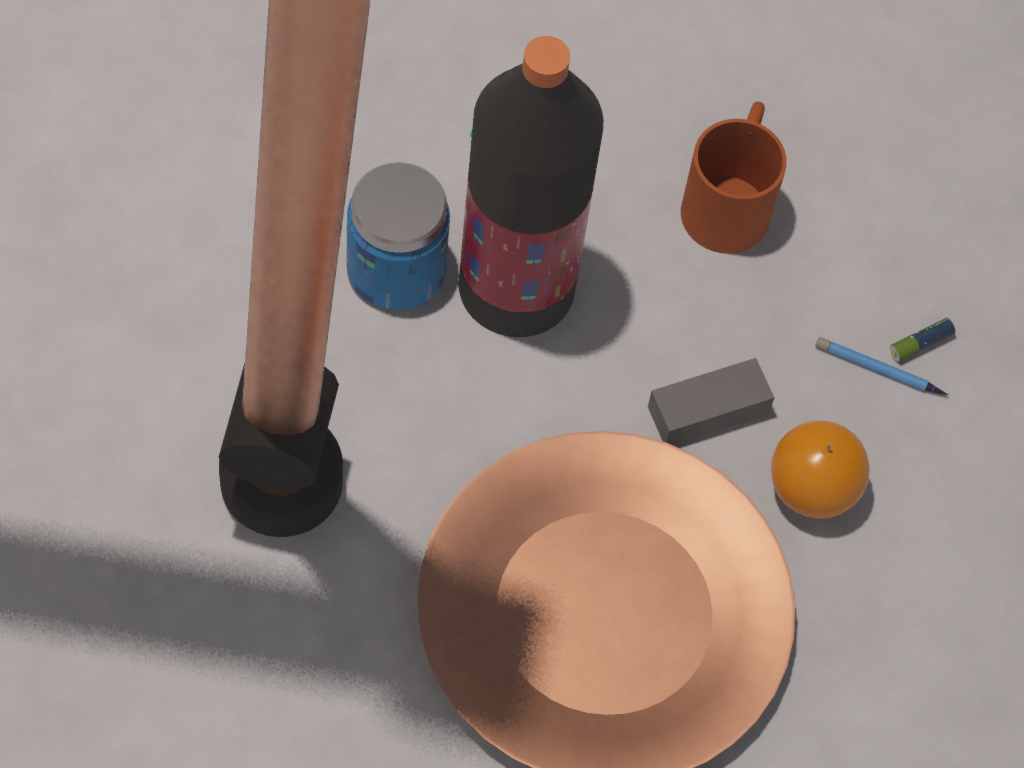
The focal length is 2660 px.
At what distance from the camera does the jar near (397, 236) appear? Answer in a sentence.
The z-distance from the camera to the jar near (397, 236) is 1.89 m.
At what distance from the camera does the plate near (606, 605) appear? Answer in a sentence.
The z-distance from the camera to the plate near (606, 605) is 1.88 m.
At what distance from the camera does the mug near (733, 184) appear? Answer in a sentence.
The z-distance from the camera to the mug near (733, 184) is 2.04 m.
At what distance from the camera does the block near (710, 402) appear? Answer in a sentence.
The z-distance from the camera to the block near (710, 402) is 1.93 m.
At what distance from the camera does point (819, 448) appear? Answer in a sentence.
The z-distance from the camera to point (819, 448) is 1.87 m.
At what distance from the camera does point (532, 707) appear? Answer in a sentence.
The z-distance from the camera to point (532, 707) is 1.84 m.
